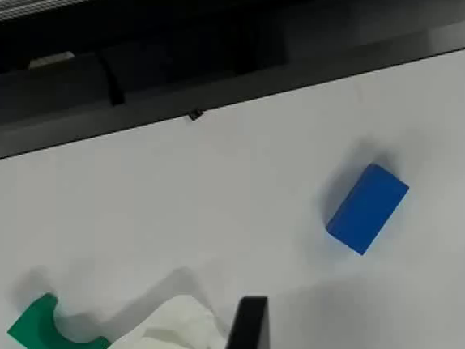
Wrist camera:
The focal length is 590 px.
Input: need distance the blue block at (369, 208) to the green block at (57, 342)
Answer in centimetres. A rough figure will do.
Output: A straight line from the blue block at (369, 208) to the green block at (57, 342) would be 25 cm long.
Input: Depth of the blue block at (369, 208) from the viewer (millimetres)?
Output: The range from the camera to the blue block at (369, 208) is 430 mm.
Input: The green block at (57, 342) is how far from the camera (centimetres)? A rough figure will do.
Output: The z-distance from the camera to the green block at (57, 342) is 44 cm.
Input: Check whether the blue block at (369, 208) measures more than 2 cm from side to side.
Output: Yes.
